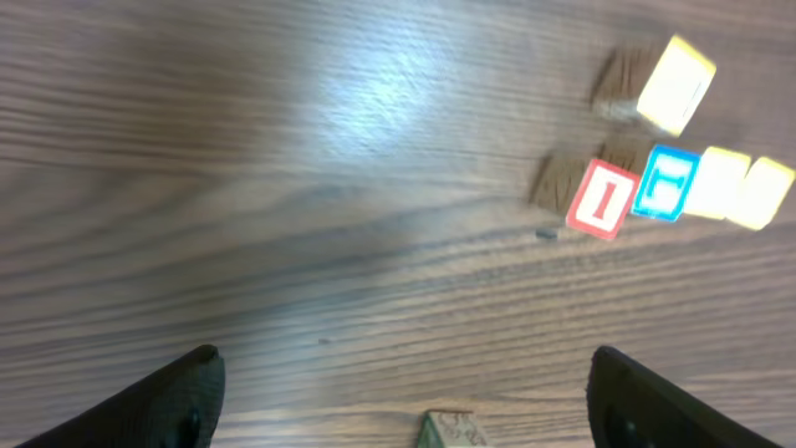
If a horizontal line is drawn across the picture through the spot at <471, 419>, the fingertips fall above it.
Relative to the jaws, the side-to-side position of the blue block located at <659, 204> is 12.4 cm to the right.
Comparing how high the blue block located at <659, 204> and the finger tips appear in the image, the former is higher.
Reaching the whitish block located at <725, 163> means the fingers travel 15.8 cm to the right, 1.4 cm up and 11.6 cm forward.
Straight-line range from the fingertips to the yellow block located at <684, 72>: 17.7 cm.
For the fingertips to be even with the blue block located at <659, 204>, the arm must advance 10.5 cm.
